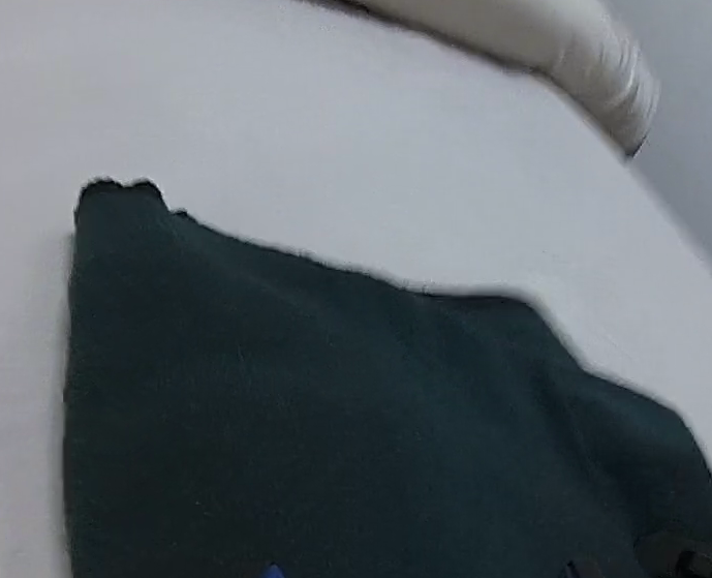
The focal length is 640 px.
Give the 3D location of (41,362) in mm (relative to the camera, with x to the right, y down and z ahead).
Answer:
(-111, 21, 204)

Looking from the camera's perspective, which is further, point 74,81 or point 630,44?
point 630,44

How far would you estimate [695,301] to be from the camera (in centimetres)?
49.0

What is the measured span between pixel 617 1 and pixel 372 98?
4.507 ft

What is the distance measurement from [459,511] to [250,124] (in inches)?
10.75

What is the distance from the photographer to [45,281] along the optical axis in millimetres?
230

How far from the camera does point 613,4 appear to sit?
149.5cm

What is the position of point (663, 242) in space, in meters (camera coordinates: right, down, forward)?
(0.282, -0.052, 0.541)

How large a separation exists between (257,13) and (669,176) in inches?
45.39

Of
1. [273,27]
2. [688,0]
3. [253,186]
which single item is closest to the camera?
[253,186]

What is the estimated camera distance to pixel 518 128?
0.56m

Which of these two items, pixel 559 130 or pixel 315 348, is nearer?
pixel 315 348

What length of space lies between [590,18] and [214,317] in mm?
679

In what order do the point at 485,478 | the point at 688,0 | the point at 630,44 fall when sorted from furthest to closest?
1. the point at 688,0
2. the point at 630,44
3. the point at 485,478

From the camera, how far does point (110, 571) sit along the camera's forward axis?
0.14m

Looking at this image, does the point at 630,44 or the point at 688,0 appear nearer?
the point at 630,44

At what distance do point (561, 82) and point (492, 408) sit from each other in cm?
61.0

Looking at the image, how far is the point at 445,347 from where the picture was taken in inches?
9.32

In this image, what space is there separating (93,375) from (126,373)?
1.1 centimetres

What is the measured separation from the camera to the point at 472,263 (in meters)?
0.37

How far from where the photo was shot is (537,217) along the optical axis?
0.45 m

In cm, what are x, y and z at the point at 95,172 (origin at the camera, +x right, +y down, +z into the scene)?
(-12.5, -6.0, 28.6)

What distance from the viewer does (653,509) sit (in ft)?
0.75
